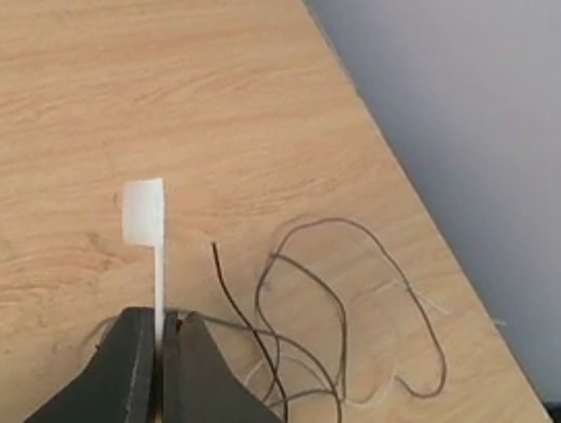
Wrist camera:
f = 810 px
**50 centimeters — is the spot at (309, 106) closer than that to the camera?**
no

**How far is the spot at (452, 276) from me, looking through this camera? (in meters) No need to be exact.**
about 0.89 meters

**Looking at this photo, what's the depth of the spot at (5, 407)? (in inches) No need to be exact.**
about 18 inches

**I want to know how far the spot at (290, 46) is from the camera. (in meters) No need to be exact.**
about 0.88 meters

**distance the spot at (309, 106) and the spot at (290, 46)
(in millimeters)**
about 76 millimeters

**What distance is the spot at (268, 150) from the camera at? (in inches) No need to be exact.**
about 30 inches

